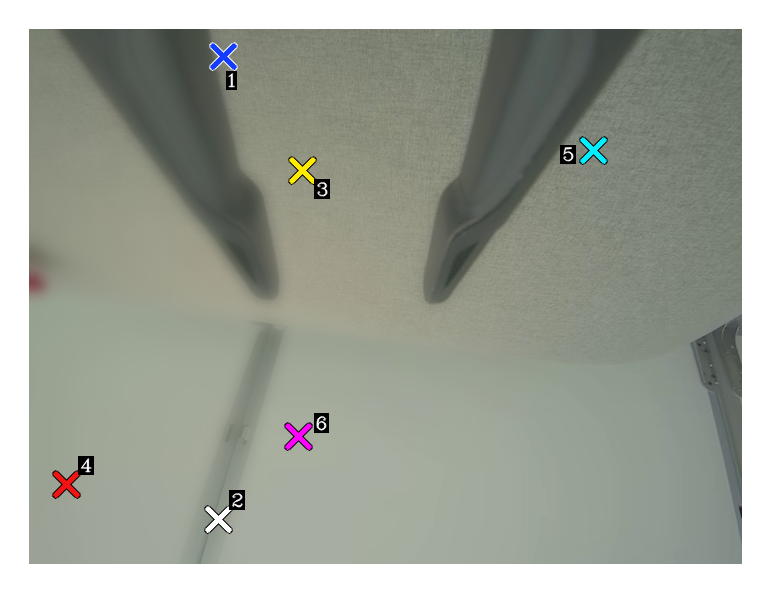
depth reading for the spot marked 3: 262 mm
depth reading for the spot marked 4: 640 mm
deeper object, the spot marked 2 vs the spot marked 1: the spot marked 2
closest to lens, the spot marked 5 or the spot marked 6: the spot marked 5
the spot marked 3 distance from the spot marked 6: 586 mm
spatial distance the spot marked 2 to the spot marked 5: 766 mm
